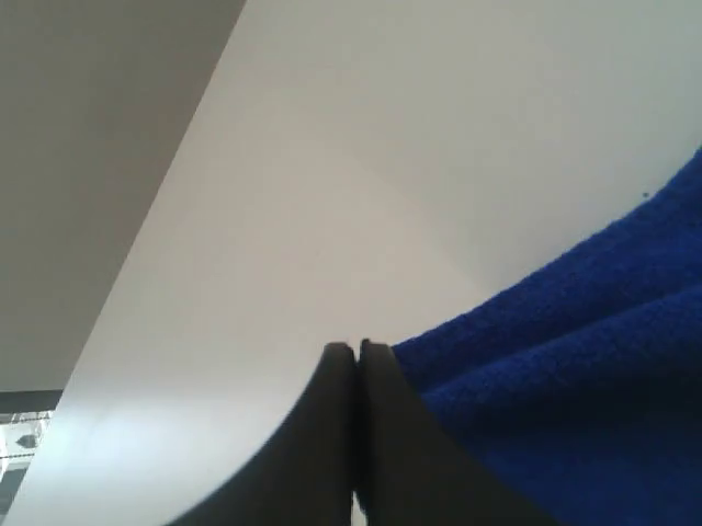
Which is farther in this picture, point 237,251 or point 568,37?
point 237,251

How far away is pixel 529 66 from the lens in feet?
0.648

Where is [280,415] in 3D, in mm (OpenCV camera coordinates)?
(-33, 84, 258)

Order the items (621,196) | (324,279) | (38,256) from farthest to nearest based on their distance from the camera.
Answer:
(38,256), (324,279), (621,196)

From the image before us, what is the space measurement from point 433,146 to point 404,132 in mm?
19

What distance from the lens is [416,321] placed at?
212 millimetres

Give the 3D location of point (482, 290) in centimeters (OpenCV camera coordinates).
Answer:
(4.8, 1.9, 19.3)

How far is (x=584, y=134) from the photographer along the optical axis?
0.178 meters

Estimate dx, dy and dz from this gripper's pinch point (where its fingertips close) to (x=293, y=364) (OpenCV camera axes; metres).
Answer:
(-0.028, 0.028, 0.139)

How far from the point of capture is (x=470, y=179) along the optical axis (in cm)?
20.6

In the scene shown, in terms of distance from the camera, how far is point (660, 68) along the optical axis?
0.540ft

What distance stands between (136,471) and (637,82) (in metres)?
0.343

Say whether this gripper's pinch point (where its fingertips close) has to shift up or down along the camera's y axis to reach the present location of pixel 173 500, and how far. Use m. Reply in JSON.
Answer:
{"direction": "down", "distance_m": 0.115}

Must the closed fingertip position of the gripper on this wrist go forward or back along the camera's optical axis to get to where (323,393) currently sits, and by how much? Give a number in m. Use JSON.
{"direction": "back", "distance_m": 0.028}

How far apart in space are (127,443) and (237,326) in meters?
0.137

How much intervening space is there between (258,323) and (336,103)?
0.121 m

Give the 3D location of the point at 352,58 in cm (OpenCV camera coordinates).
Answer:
(0.2, -9.1, 27.2)

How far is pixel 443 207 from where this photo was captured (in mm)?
213

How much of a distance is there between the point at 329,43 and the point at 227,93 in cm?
10.1

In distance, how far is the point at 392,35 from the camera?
254 millimetres

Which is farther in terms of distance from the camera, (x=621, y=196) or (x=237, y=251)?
(x=237, y=251)

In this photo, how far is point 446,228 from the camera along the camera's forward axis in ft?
0.688

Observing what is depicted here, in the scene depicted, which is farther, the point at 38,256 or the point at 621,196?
the point at 38,256

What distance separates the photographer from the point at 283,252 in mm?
281

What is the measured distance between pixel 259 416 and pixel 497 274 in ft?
0.479

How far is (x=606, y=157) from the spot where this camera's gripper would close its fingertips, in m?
0.110

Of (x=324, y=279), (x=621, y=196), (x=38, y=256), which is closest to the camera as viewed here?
(x=621, y=196)
